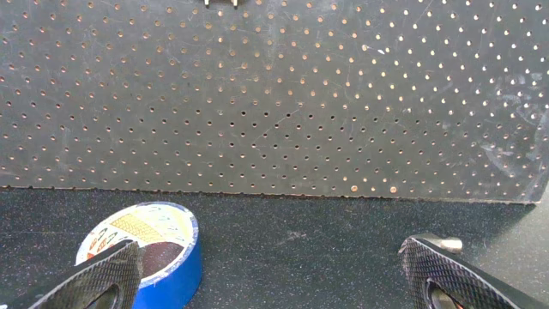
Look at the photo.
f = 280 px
| the pegboard @ column 338, row 98 left or right of hand | Right |
| the tape roll @ column 157, row 223 left or right of hand | Left |
